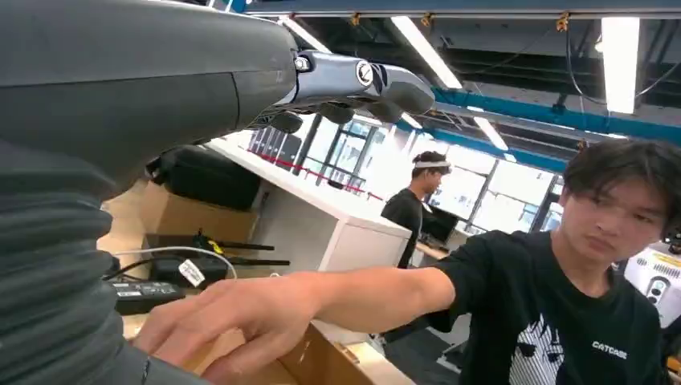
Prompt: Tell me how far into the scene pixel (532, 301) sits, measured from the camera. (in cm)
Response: 63.4 cm

